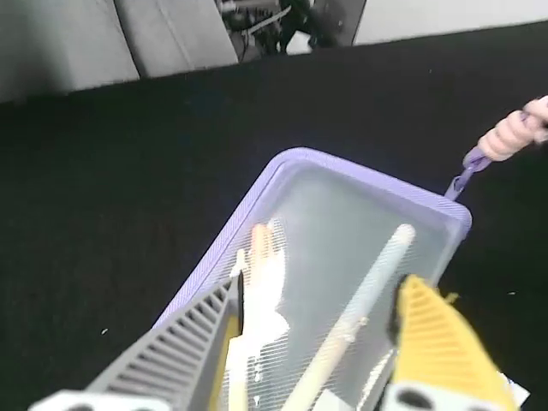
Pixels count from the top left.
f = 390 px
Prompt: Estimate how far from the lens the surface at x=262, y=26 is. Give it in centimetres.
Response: approximately 113.6cm

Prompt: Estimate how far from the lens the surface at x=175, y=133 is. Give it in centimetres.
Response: approximately 32.4cm

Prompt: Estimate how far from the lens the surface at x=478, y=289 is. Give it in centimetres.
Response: approximately 27.2cm

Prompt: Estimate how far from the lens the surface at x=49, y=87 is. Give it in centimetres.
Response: approximately 34.1cm

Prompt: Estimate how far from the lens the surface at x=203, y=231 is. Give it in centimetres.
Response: approximately 28.1cm

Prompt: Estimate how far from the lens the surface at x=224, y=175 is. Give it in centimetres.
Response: approximately 30.7cm

